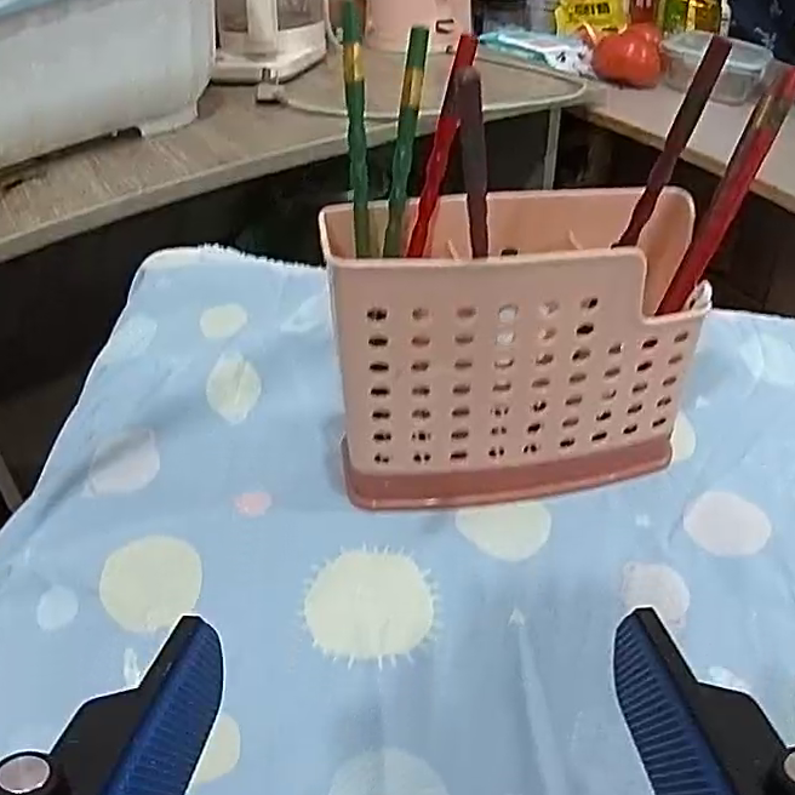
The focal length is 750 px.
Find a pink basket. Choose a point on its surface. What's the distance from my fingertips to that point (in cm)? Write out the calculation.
Where the fingertips would meet: at (412, 619), depth ≈ 13.1 cm
Pink basket: at (516, 375), depth ≈ 34.5 cm
Ahead = object depth - fingertip depth = 34.5 - 13.1 = 21.4 cm
Right of the fingertips ≈ 4.8 cm
Down from the fingertips ≈ -5.8 cm
Straight-line distance = sqrt(ahead^2 + right^2 + down^2) = sqrt(21.4^2 + 4.8^2 + (-5.8)^2) = 22.7 cm
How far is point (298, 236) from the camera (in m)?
0.91
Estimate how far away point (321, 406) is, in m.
0.45
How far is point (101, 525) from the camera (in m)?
0.37
